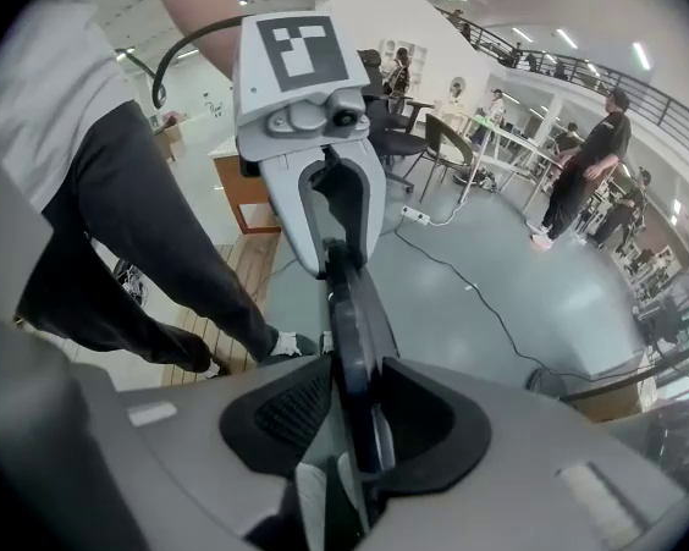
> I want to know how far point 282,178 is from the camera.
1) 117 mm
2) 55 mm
1) 117 mm
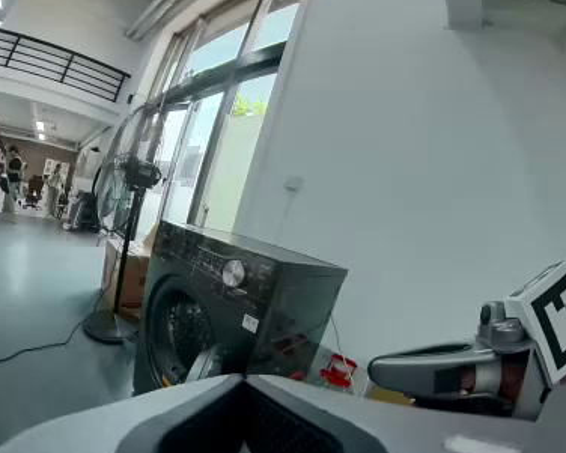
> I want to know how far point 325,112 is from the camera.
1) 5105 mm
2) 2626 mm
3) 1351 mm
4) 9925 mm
3) 1351 mm
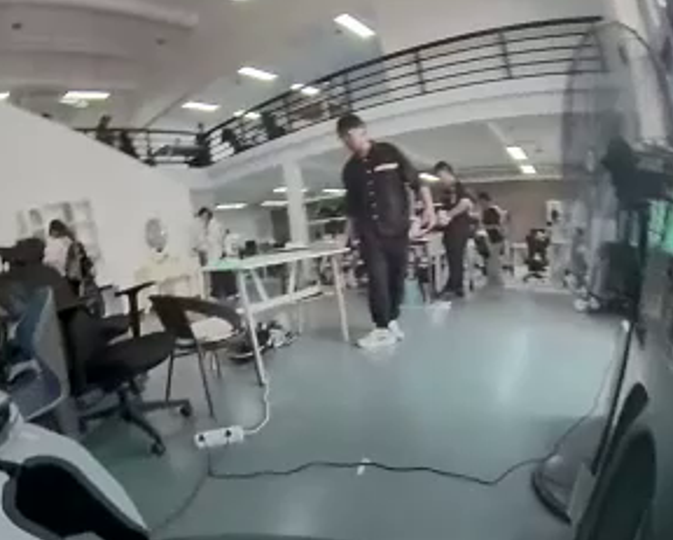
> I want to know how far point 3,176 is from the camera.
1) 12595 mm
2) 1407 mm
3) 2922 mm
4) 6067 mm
3) 2922 mm
